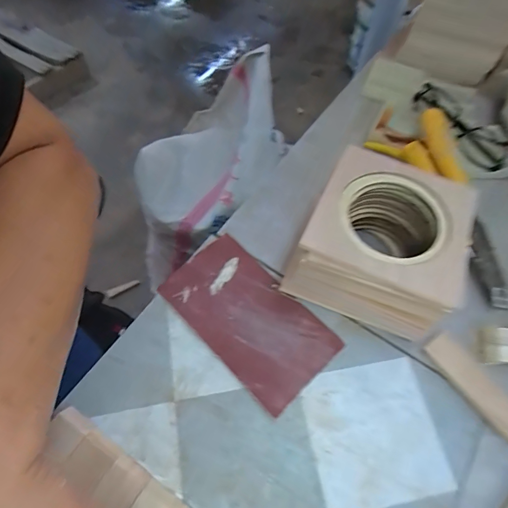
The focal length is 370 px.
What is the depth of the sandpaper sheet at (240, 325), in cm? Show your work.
Endpoints: (188, 260), (310, 381)
True span ≈ 16.0 cm
Span in the image = √((310 − 188)² + (381 − 260)²) = 172 px
Depth = focal length × true span / span in the image = 370 × 16.0 / 172 = 34.4 cm
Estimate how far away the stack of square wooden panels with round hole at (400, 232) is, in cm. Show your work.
Endpoints: (303, 230), (464, 290)
True span ≈ 15.9 cm
Span in the image = √((464 − 303)² + (290 − 230)²) = 172 px
Depth = focal length × true span / span in the image = 370 × 15.9 / 172 = 34.2 cm
